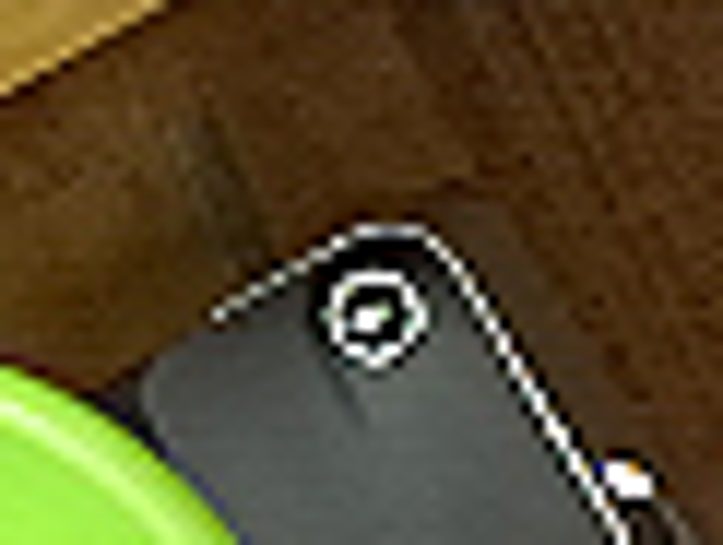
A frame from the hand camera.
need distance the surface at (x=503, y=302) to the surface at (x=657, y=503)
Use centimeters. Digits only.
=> 15.7
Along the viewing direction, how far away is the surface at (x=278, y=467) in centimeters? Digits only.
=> 67.6
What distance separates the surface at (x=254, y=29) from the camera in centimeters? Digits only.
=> 97.9
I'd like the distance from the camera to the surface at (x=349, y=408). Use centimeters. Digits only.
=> 66.2
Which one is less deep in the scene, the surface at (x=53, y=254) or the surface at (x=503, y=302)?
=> surface at (x=503, y=302)
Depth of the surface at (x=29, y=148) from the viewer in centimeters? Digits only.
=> 105.0
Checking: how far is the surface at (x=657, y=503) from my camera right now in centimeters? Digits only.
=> 69.4
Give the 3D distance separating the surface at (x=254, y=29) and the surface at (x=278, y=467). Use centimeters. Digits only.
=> 45.8
